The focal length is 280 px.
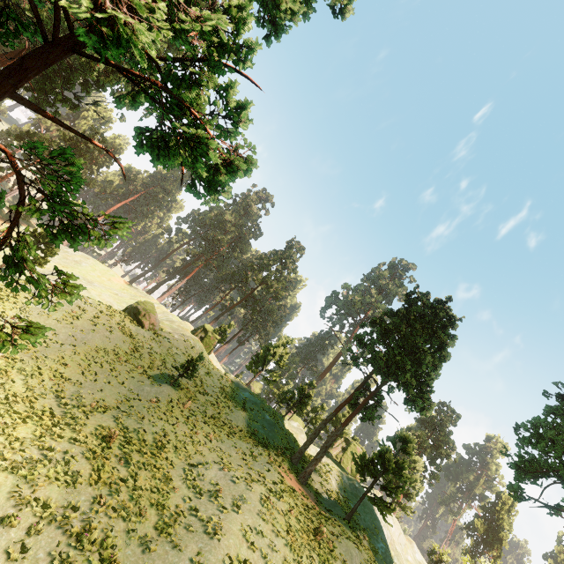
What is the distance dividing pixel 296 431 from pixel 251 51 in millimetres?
40670

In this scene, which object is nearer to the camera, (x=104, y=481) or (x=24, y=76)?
(x=24, y=76)

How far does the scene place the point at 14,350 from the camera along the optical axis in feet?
17.7

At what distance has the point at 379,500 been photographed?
23078mm

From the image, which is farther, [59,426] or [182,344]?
[182,344]

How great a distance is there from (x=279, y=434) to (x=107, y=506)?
74.5 ft

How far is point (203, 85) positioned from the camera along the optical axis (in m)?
6.55

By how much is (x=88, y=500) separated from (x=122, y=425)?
6.59 m

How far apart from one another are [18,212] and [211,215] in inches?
2465

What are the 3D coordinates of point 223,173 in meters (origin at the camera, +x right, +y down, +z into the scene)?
(-1.53, -2.84, 7.35)

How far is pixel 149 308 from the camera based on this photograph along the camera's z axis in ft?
112

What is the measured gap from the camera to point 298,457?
2747 cm

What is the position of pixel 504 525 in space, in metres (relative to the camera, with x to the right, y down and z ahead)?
(44.73, 48.98, 56.69)

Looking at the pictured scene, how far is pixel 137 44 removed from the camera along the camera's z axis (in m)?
3.66

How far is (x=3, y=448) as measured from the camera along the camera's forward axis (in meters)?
11.5

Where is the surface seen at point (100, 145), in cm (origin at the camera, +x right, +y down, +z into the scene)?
(-528, -397, 823)

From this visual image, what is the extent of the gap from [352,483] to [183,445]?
2479 centimetres

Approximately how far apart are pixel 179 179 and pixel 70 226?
78025mm

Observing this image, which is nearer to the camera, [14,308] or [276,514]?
[276,514]

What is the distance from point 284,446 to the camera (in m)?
30.0

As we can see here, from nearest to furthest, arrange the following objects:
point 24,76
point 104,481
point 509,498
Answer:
point 24,76, point 104,481, point 509,498

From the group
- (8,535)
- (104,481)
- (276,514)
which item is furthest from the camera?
(276,514)

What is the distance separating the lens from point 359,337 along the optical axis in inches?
1222
